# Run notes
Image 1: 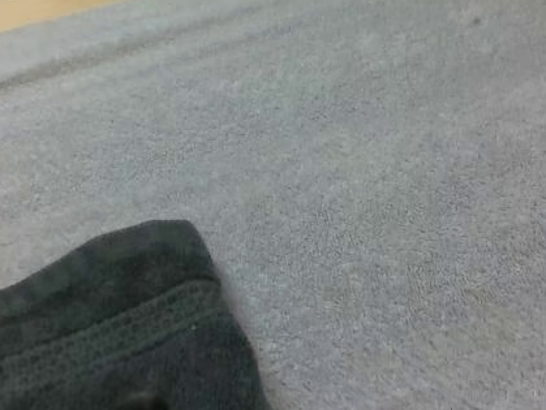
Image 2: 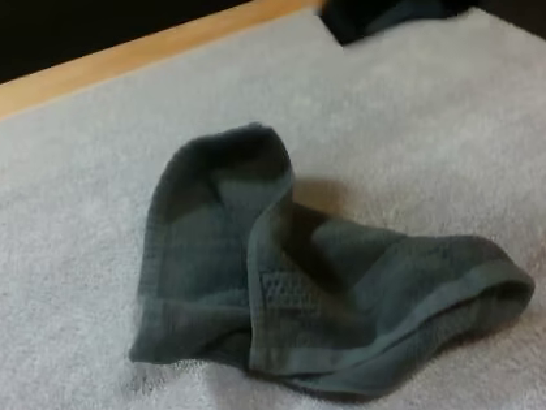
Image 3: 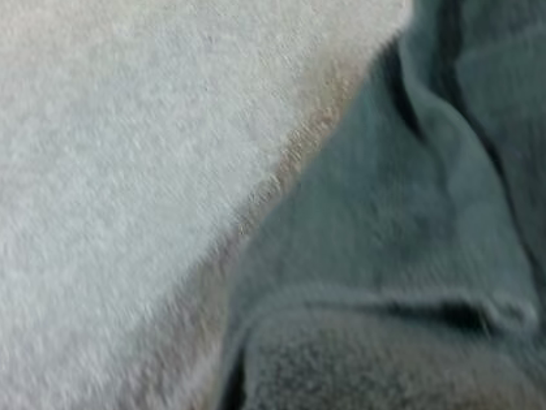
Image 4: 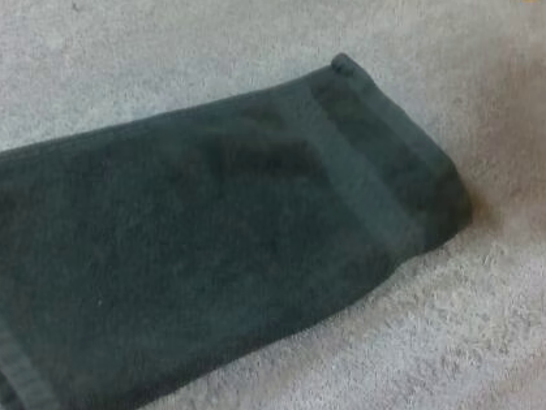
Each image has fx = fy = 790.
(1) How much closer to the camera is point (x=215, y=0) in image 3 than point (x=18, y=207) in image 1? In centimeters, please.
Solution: 9.3 cm.
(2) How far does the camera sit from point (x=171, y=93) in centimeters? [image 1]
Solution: Roughly 53.5 cm.
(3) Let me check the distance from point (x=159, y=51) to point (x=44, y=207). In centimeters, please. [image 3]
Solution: Roughly 8.8 cm.
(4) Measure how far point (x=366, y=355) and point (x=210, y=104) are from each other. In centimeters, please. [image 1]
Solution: Roughly 22.3 cm.
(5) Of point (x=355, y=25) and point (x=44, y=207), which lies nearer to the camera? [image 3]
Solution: Point (x=44, y=207).
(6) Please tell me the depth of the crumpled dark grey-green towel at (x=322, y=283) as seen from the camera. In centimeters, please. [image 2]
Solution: Roughly 50.6 cm.
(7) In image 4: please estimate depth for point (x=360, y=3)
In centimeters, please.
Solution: Roughly 54.1 cm.
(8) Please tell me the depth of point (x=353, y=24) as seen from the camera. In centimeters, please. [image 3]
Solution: Roughly 39.1 cm.
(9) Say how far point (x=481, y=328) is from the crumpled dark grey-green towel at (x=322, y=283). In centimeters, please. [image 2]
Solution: Roughly 10.4 cm.
